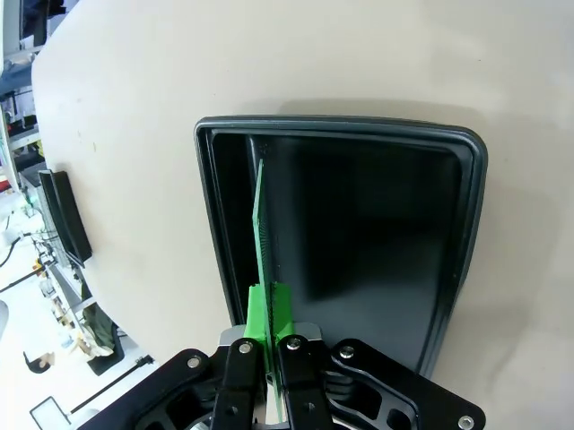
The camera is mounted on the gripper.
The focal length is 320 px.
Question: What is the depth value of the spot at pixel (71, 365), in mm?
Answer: 2154 mm

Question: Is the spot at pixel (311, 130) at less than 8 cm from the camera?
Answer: No

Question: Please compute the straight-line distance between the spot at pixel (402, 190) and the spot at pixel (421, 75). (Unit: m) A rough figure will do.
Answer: 0.05 m

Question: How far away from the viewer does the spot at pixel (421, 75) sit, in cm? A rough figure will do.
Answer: 11 cm

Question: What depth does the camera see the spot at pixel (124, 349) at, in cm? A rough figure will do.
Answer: 268 cm

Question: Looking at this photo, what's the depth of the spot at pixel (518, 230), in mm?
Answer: 112 mm

